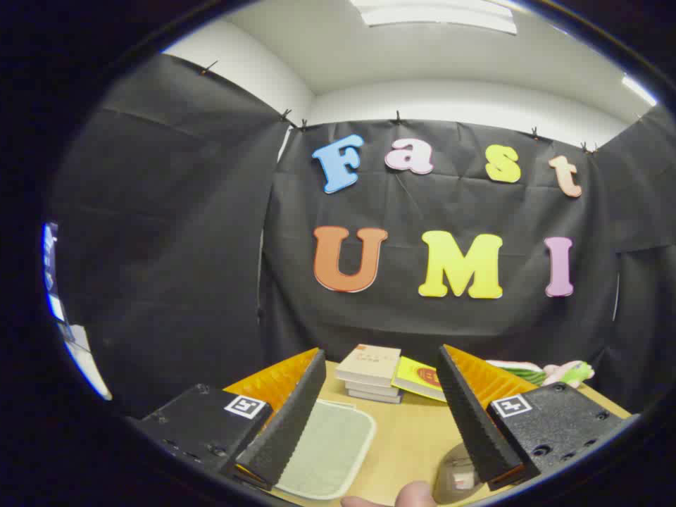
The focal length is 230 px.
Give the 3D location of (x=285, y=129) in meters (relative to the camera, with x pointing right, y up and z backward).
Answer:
(-0.339, 0.803, -1.095)

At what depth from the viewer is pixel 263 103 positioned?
0.918m

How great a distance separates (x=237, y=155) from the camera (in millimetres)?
907

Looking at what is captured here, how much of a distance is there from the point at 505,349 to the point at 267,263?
118.9 cm

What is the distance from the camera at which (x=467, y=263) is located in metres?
0.818

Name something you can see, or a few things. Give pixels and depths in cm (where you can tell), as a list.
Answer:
- yellow booklet (421, 379): 53.8 cm
- wooden table (415, 440)
- pale green mat (331, 451)

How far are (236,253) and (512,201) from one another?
1300mm

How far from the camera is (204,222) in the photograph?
32.96 inches

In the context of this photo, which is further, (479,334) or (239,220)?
(239,220)

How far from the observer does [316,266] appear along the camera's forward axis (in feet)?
3.364

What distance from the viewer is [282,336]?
40.28 inches

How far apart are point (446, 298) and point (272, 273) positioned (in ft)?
2.639

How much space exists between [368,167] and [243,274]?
0.844 meters

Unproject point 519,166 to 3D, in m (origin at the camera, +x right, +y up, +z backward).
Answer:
(0.878, 0.521, -0.780)

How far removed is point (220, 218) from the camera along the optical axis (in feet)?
2.930

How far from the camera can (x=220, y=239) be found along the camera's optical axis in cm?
90.4

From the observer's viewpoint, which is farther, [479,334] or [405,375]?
[479,334]

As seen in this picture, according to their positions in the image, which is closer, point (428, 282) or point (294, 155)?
point (428, 282)
